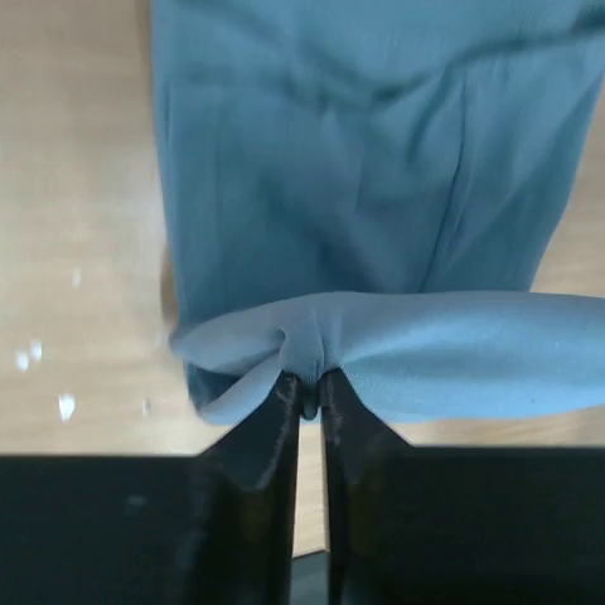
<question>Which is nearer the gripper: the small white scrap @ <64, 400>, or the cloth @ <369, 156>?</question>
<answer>The cloth</answer>
